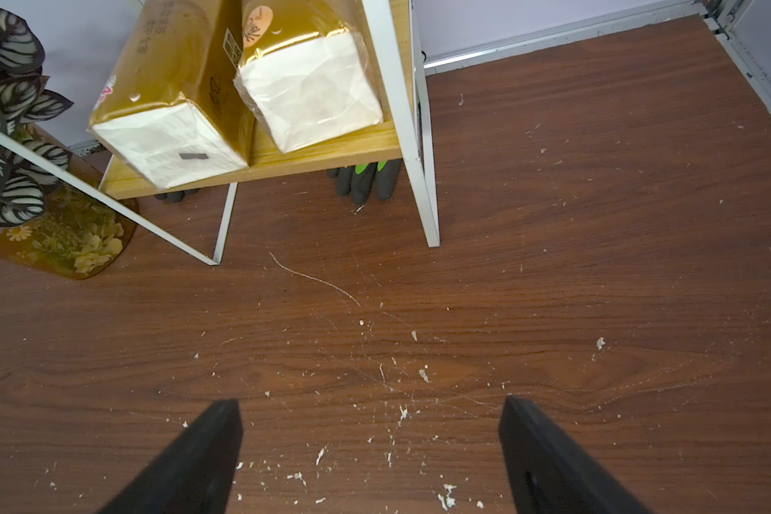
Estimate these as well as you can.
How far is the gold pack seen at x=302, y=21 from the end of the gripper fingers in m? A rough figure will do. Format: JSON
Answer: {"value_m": 0.20}
